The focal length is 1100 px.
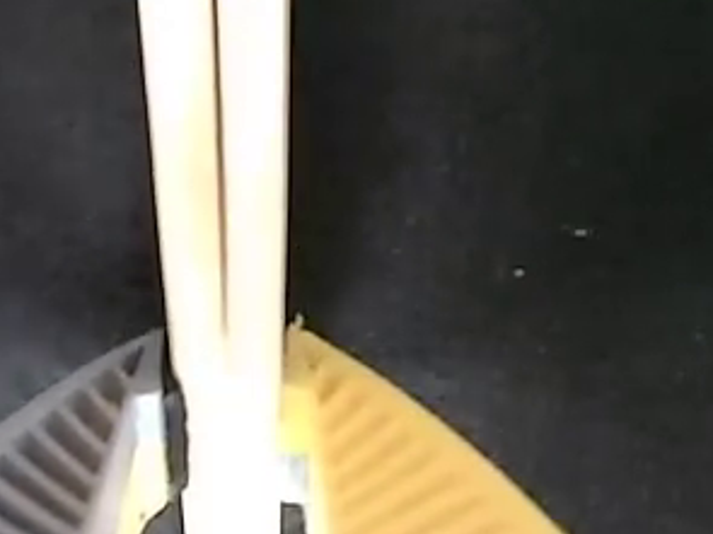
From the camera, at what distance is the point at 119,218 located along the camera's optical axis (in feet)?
0.377

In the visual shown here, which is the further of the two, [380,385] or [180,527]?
[180,527]

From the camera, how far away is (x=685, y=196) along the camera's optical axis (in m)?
0.129

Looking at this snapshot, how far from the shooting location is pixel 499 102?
117mm

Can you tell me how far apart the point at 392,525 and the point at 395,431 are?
0.013 metres

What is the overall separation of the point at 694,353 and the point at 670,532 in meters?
0.034

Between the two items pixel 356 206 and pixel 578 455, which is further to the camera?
pixel 578 455

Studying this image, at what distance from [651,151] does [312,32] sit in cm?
4.2

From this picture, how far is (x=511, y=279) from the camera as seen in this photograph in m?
0.132

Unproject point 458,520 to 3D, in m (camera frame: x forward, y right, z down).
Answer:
(0.099, 0.009, 0.022)

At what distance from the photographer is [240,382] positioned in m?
0.120

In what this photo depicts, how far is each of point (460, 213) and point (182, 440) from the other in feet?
0.130

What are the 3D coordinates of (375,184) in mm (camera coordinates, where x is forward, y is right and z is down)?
(120, 2, -9)

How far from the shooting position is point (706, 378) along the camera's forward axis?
0.148 metres

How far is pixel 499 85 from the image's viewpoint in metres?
0.116

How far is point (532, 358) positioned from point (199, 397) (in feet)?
0.143

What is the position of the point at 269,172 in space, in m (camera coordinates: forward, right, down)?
(0.109, -0.009, -0.009)

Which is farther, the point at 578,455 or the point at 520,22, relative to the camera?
the point at 578,455

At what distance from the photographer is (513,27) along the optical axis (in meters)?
0.112

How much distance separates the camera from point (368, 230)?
12.3cm
